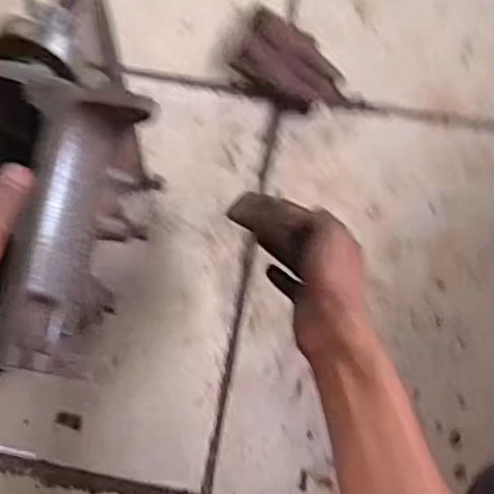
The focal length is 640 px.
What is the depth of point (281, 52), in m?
0.640
